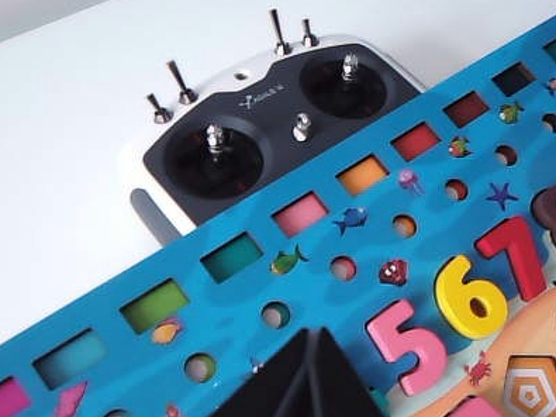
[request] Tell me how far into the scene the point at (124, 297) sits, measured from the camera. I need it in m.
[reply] 0.276
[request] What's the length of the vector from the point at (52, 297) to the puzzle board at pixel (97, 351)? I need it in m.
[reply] 0.117
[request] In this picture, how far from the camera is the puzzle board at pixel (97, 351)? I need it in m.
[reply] 0.265
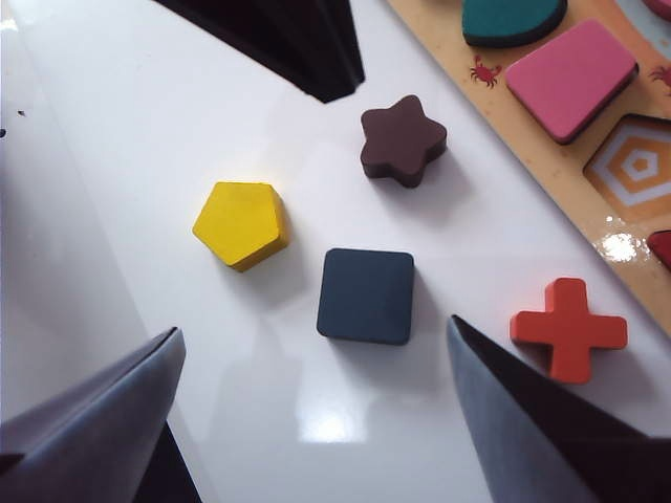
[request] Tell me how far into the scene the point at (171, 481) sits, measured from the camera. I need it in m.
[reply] 0.188
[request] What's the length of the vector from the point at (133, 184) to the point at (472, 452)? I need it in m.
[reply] 0.177
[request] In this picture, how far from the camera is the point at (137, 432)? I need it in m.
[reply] 0.092
